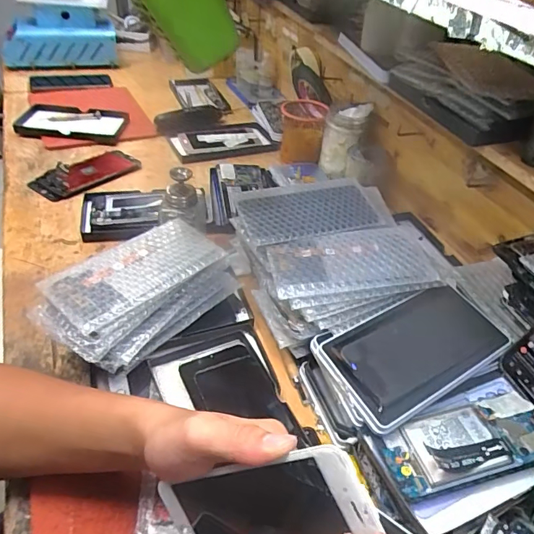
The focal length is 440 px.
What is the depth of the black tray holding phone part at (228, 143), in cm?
84.9
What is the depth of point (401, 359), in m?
0.44
